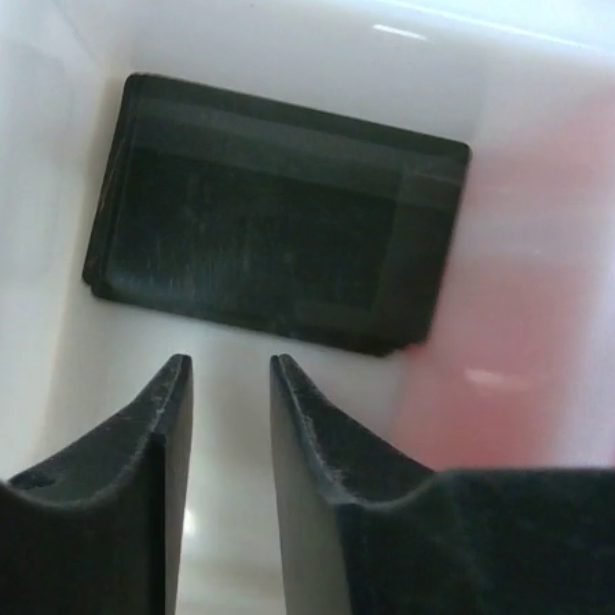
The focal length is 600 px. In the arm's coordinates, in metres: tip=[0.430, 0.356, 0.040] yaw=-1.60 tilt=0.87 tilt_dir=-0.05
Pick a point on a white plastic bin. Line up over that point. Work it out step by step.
White plastic bin: pixel (515, 405)
Going straight down, the gripper lands at: (229, 359)
Error right in the image: about 0.080 m
Error up in the image: about -0.013 m
Image right, in the arm's axes = (cos(yaw), sin(yaw)) = (cos(-1.60), sin(-1.60)) = (-0.029, -1.000)
Image up, in the arm's axes = (-sin(yaw), cos(yaw)) = (1.000, -0.029)
Move = error right * image right + error up * image up = 0.080 * (-0.029, -1.000) + (-0.013) * (1.000, -0.029) = (-0.015, -0.080) m
Target = tip + move = (0.430, 0.356) + (-0.015, -0.080) = (0.415, 0.276) m
Length of the move = sqrt((-0.015)^2 + (-0.080)^2) = 0.081 m
Lined up before moving (within 0.02 m)? 0.081 >= 0.02, so no
